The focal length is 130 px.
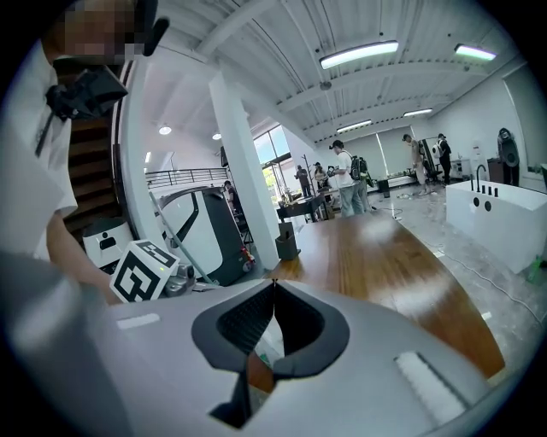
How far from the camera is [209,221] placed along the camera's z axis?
1.165 meters

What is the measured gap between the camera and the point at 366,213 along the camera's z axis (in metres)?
0.802

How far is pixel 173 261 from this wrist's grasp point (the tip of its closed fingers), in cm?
14.7

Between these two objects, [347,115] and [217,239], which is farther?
[347,115]

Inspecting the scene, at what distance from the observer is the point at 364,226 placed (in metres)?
0.633

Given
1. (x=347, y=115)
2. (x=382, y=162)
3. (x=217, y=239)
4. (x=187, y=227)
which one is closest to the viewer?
(x=187, y=227)

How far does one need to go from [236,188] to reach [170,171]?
6157mm

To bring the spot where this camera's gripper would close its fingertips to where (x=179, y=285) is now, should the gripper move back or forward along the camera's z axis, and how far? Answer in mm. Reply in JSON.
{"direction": "forward", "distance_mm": 20}

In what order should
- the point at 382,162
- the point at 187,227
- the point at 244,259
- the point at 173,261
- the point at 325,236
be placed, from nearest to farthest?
1. the point at 173,261
2. the point at 325,236
3. the point at 187,227
4. the point at 244,259
5. the point at 382,162

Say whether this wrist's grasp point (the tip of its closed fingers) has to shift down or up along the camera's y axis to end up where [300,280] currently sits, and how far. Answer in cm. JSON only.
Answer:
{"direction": "down", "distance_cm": 16.9}

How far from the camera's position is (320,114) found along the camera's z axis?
9.697 ft

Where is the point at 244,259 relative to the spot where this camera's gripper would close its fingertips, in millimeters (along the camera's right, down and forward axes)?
(-328, 435, 1259)

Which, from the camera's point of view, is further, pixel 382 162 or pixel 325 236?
pixel 382 162

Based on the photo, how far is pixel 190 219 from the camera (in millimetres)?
1035

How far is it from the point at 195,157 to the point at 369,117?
776.9 cm

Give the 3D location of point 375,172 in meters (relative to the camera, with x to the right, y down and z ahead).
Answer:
(3.816, -1.643, 4.031)

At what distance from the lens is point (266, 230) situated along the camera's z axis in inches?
47.47

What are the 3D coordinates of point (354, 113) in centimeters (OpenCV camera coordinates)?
(236.8, -306.1, 288.7)

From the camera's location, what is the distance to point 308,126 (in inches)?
143.17

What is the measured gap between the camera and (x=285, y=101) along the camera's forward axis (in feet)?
6.948

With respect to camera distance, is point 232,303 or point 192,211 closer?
point 232,303

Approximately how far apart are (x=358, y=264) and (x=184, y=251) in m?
0.953

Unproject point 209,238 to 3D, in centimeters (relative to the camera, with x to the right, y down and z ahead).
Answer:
(-61.8, 21.4, 113.6)

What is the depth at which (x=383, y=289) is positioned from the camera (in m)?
0.246

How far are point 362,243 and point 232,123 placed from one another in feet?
4.555

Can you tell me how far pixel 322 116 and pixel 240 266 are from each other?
4248 millimetres

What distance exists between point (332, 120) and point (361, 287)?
4.524 meters
